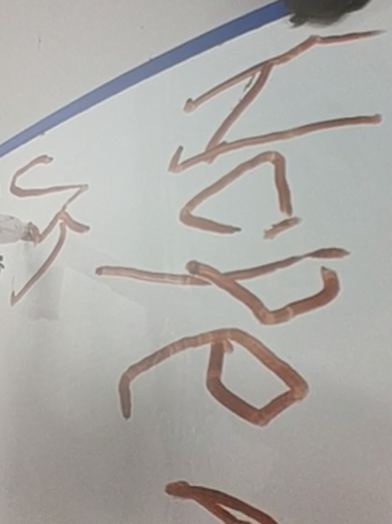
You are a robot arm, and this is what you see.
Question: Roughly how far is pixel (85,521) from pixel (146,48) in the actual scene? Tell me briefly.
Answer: ~278 mm

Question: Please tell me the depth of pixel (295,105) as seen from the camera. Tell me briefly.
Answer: About 96 mm from the camera.

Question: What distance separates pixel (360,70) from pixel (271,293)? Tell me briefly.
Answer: Looks like 46 mm.

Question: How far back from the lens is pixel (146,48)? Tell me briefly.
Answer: Somewhere near 301 mm.

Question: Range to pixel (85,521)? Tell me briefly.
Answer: It's 105 mm away.

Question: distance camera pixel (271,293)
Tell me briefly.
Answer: It's about 89 mm away.

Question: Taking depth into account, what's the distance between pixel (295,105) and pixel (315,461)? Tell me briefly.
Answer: My estimate is 67 mm.

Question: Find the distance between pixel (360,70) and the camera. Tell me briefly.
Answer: I'd say 87 mm.

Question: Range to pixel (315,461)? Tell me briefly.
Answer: Looks like 76 mm.

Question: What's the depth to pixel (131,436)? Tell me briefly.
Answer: 102 mm, roughly.

